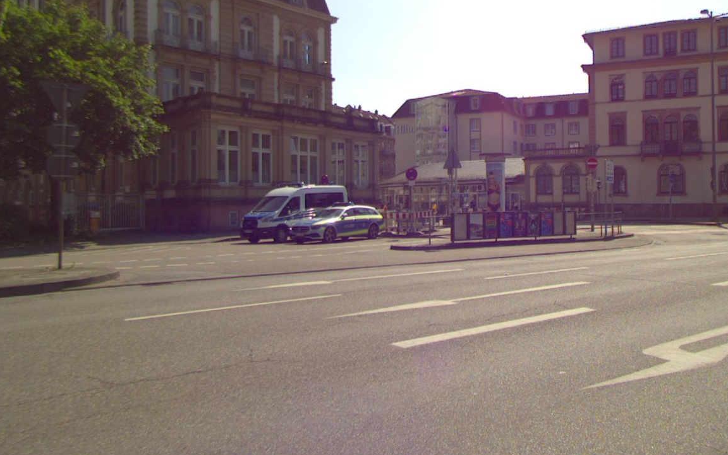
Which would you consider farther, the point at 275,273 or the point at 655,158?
the point at 655,158

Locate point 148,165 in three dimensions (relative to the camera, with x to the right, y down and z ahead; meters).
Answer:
(-12.68, -3.56, 38.51)

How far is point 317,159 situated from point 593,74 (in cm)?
2801

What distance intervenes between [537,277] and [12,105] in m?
22.2

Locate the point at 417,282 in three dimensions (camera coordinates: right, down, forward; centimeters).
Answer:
(94, 91, 1096)

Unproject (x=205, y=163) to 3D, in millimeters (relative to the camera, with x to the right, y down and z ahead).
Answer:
(-8200, -3200, 33520)

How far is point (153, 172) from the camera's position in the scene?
3889 centimetres

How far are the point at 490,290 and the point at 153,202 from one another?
30.9 metres

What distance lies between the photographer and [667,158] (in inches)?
1982

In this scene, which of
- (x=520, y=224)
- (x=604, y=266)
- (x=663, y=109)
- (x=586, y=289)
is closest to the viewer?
(x=586, y=289)

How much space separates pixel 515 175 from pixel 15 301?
55.4 meters

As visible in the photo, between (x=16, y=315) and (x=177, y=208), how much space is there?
2719 cm

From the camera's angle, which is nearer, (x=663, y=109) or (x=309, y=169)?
(x=309, y=169)

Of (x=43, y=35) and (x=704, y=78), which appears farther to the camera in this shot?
(x=704, y=78)

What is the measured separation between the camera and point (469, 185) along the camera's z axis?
2609 inches

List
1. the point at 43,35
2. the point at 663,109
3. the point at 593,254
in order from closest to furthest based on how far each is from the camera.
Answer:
the point at 593,254 < the point at 43,35 < the point at 663,109

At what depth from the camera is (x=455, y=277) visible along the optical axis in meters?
11.4

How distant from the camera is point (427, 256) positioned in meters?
16.4

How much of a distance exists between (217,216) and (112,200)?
5.49 meters

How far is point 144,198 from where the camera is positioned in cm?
3843

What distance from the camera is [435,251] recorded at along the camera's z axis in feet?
59.9

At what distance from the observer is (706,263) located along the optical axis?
41.8ft

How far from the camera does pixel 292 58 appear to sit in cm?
4573
